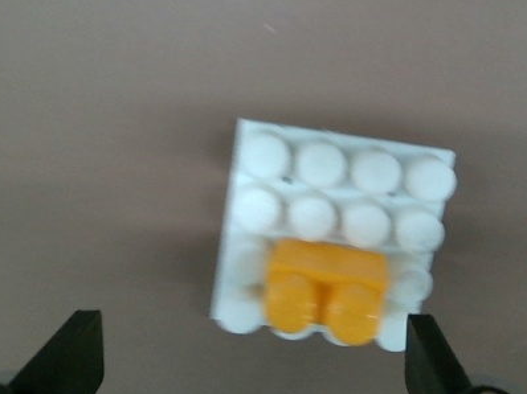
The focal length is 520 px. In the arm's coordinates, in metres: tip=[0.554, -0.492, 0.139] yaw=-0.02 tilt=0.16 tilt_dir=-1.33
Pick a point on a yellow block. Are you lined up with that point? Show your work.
Yellow block: pixel (321, 283)
Where the gripper would land: (260, 187)
Error right in the image ~ 0.032 m
Error up in the image ~ -0.046 m
Image right, in the arm's axes = (cos(yaw), sin(yaw)) = (cos(-0.02), sin(-0.02)) = (1.000, -0.020)
Image up, in the arm's axes = (-sin(yaw), cos(yaw)) = (0.020, 1.000)
Move = error right * image right + error up * image up = 0.032 * (1.000, -0.020) + (-0.046) * (0.020, 1.000) = (0.031, -0.047) m
New position = tip + move = (0.554, -0.492) + (0.031, -0.047) = (0.585, -0.539) m
Distance to move = sqrt(0.031**2 + (-0.047)**2) = 0.056 m
Lined up (within 0.02 m)? 0.056 >= 0.02, so no
